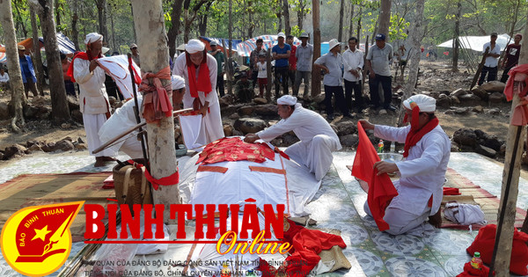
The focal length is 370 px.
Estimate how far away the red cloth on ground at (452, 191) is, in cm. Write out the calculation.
Edges: (442, 191), (459, 191)
Real size ≈ 19.3 cm
Size in the image = 459 - 442 = 17 px
Distance from the camera = focal length * real size / size in the image = 370 * 19.3 / 17 = 420.1 cm
